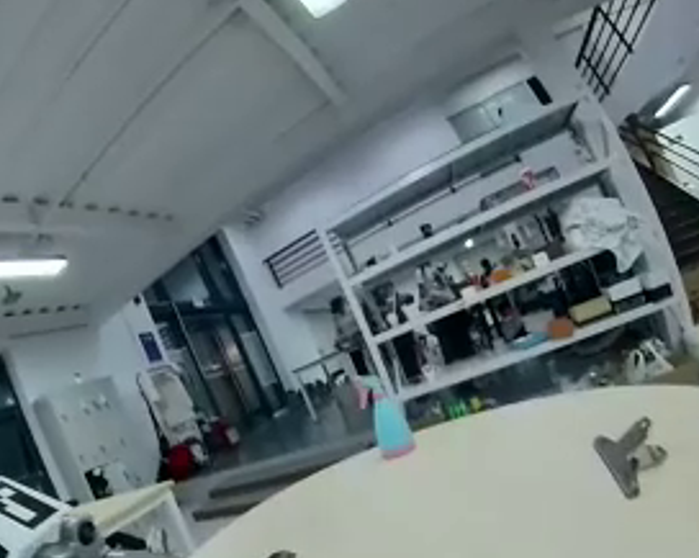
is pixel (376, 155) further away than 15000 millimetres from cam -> No
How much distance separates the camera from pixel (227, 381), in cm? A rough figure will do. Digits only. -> 493
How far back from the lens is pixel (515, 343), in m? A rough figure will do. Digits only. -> 2.64
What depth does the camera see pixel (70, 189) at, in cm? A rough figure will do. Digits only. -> 236
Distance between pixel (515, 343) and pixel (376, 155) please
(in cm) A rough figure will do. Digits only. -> 428
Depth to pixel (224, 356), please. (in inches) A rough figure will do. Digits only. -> 199
